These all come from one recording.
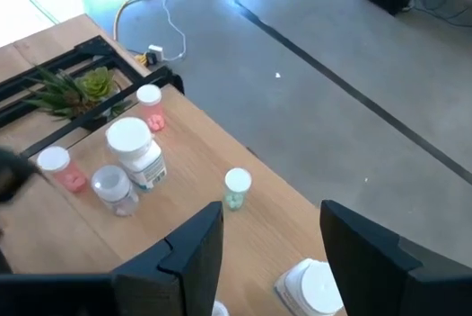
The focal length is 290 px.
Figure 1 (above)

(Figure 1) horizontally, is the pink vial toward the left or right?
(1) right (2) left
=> 2
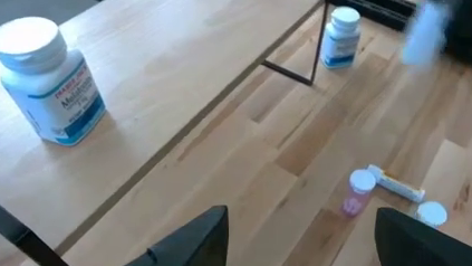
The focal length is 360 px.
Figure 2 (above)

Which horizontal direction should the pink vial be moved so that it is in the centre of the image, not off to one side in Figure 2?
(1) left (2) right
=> 1
